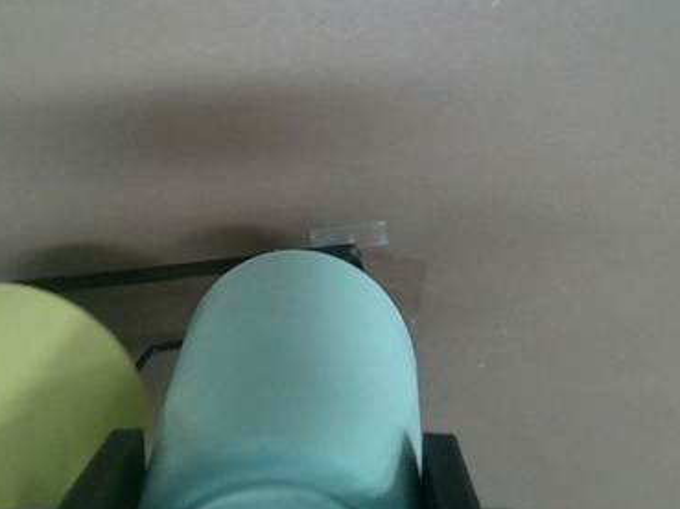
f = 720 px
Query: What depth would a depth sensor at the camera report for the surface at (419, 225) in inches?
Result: 11.2 in
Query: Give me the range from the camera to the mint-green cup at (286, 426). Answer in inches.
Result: 5.3 in
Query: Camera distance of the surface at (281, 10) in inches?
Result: 10.0 in
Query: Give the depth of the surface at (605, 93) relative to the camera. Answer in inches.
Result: 10.7 in
